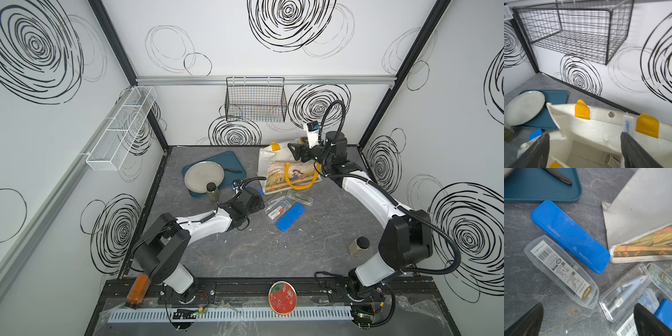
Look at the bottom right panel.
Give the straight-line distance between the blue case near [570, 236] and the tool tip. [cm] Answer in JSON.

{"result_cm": 11.4}

